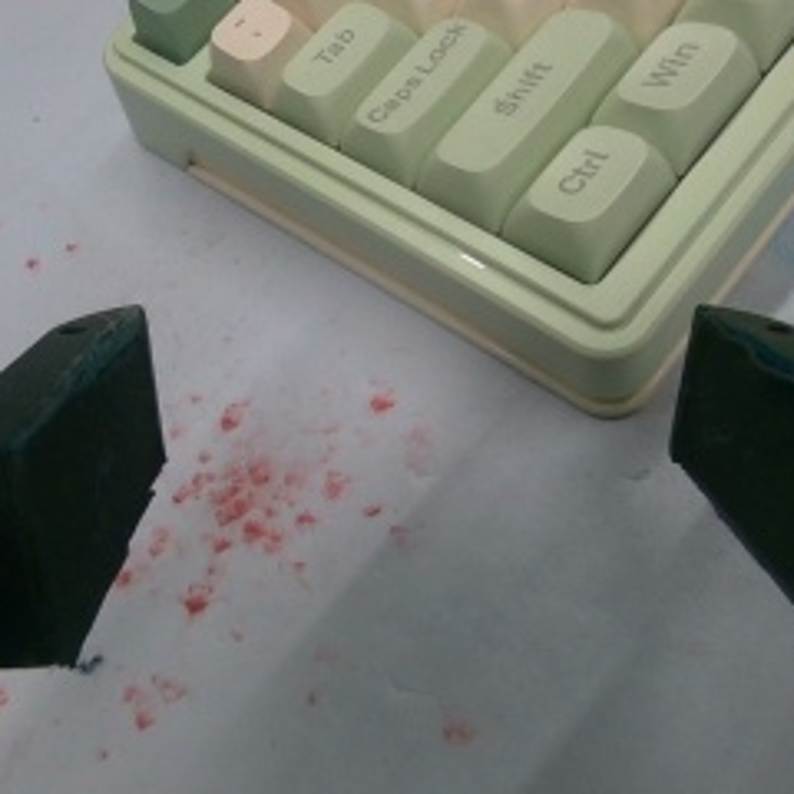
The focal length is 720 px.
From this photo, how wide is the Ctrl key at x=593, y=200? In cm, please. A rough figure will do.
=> 2 centimeters.
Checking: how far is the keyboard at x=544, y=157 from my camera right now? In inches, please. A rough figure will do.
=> 5 inches.
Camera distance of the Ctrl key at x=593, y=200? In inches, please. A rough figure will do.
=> 4 inches.
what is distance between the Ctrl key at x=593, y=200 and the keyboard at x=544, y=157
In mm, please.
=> 15 millimeters.
